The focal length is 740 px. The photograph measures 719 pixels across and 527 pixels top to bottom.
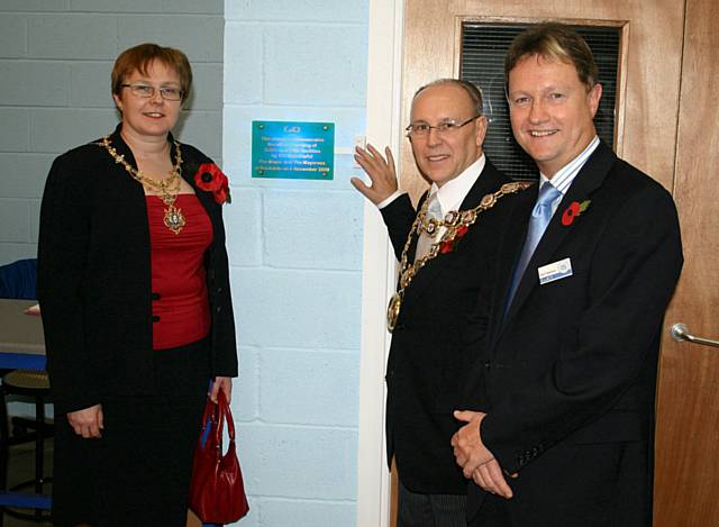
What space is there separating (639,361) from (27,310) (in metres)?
2.30

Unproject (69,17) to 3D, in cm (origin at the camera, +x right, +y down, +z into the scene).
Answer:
(-160, -136, 410)

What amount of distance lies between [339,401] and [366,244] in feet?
1.63

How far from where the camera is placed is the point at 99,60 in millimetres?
4113

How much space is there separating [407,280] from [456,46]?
80cm

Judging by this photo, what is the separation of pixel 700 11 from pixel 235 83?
137cm

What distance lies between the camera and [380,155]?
7.18 ft

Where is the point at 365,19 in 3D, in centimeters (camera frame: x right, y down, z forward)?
(2, -71, 218)

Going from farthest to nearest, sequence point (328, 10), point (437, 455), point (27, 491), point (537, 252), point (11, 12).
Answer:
point (11, 12), point (27, 491), point (328, 10), point (437, 455), point (537, 252)

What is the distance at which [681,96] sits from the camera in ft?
7.13

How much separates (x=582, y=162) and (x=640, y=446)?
553mm

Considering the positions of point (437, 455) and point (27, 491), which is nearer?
point (437, 455)

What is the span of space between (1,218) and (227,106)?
104 inches

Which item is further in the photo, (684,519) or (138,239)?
(684,519)

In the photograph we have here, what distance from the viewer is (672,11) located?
7.08ft

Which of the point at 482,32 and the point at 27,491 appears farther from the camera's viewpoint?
the point at 27,491

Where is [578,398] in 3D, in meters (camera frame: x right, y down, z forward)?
(0.39, 0.24, 1.32)

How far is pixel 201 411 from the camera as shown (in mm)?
2088

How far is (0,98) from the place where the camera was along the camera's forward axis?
4.18 meters

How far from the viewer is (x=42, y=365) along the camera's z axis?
235 centimetres

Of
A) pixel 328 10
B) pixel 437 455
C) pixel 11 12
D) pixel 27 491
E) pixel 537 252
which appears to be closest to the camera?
pixel 537 252

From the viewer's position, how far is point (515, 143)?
7.45 ft

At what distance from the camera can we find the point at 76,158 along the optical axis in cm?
189
